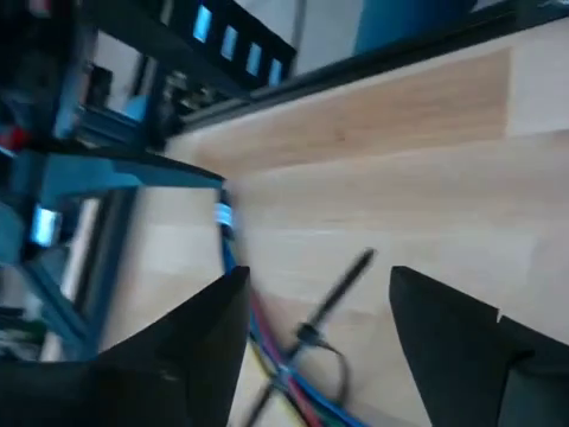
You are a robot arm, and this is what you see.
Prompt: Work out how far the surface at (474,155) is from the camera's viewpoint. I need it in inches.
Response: 7.0 in.

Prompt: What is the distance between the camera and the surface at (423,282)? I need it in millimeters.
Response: 90 mm.

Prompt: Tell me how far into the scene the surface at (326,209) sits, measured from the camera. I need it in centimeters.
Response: 23.6 cm.

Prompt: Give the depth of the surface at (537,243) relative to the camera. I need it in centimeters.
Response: 15.0 cm.

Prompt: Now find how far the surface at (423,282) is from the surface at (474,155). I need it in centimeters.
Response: 11.3 cm.

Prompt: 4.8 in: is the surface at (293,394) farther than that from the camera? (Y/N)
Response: Y.

